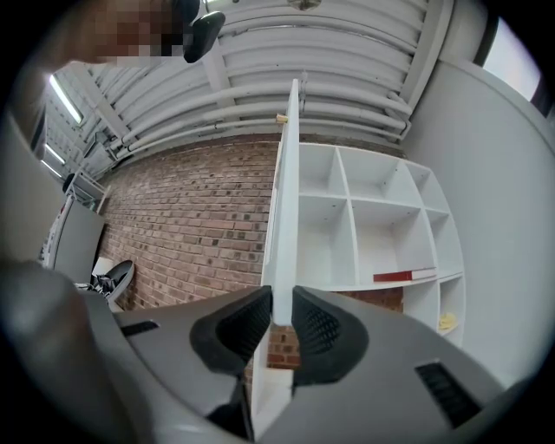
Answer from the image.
| range to the white shelves at pixel (363,233) | 641mm |
| range to the spot at (240,209) | 820mm |
| range to the spot at (197,283) | 650mm |
| range to the spot at (318,163) | 681mm |
| range to the spot at (314,173) | 745mm |
| range to the brick wall at pixel (191,226) | 791mm |
| nearest pick (the spot at (375,270), the spot at (311,128)) | The spot at (375,270) |
| depth to the spot at (212,270) | 676mm |
